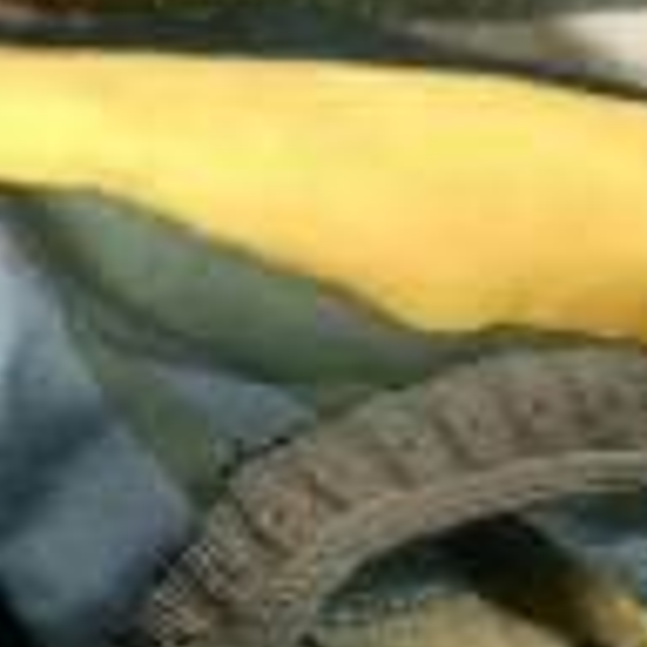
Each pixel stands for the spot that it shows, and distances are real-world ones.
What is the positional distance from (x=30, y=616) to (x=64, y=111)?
0.194 ft

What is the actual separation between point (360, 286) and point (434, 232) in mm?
10

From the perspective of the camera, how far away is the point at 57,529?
18.2cm

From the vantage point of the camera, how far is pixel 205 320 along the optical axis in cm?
18.3

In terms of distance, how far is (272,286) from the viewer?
183 millimetres

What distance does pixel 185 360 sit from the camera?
184mm

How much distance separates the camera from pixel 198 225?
0.583 feet

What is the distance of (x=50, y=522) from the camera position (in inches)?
7.16

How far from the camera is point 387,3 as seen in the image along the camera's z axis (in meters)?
0.208

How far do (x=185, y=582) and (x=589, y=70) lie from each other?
0.087 m

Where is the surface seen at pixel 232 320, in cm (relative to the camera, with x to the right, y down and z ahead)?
(-1.0, 0.0, 18.4)

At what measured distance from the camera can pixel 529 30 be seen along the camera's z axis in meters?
0.213

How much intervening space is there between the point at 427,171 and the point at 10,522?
6.1cm

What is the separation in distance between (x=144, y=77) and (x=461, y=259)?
4.3 centimetres

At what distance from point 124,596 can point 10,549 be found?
0.014 m

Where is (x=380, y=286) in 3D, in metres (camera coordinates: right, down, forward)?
(0.006, -0.004, 0.185)

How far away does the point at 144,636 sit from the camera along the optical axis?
18.7 centimetres

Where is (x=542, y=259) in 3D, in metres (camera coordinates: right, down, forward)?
(0.026, -0.007, 0.191)
